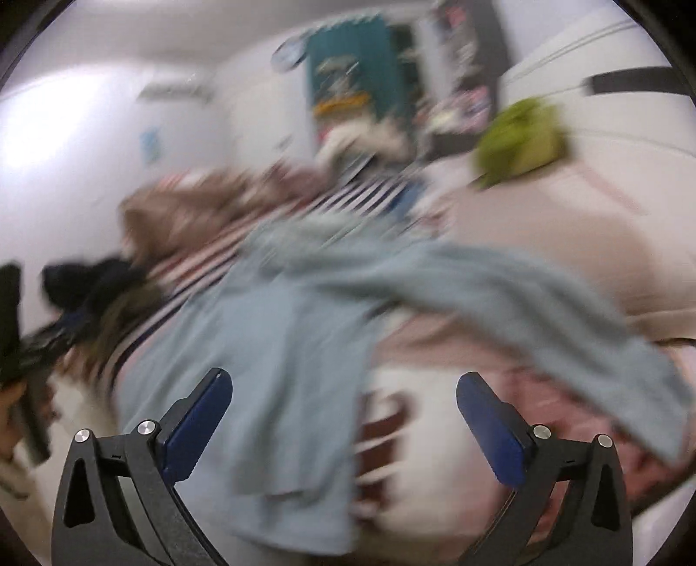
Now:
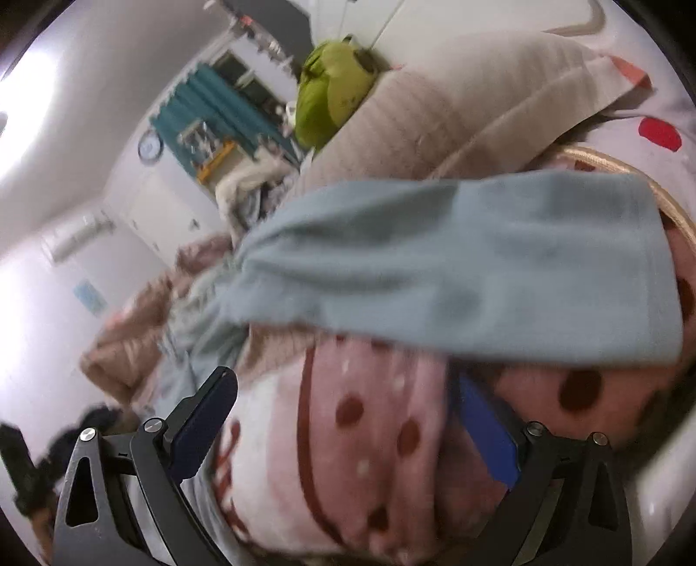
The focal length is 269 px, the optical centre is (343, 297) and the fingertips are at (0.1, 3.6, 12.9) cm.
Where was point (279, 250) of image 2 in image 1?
[532, 290]
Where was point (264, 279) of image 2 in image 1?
[497, 296]
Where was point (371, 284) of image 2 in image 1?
[588, 361]
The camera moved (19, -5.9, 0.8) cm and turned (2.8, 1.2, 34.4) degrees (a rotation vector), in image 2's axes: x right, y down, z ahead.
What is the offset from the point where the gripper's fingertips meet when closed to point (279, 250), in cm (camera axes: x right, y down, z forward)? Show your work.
Match in image 1: (532, 290)
Lens distortion: too large to triangulate
Depth by eye ≈ 19.8 cm
Right of the camera = (x − centre x) × depth ÷ focal length = (279 − 343) × 19.8 ÷ 269 = -4.7 cm
Down from the camera = (y − centre y) × depth ÷ focal length = (250 − 297) × 19.8 ÷ 269 = -3.5 cm
Offset = (right, down, depth) − fingertips = (-4.7, -3.5, 19.8) − (0.1, 3.6, 12.9) = (-4.8, -7.1, 6.9) cm
Between the fingers? no
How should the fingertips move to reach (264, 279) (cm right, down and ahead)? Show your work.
Match in image 1: (497, 296)
Lens distortion: too large to triangulate
Depth by eye ≈ 22.6 cm
Right of the camera ≈ -6.8 cm
Down from the camera ≈ -1.5 cm
Offset = (right, down, depth) − fingertips = (-6.8, -1.5, 22.6) − (0.1, 3.6, 12.9) = (-6.9, -5.1, 9.7) cm
Between the fingers? no
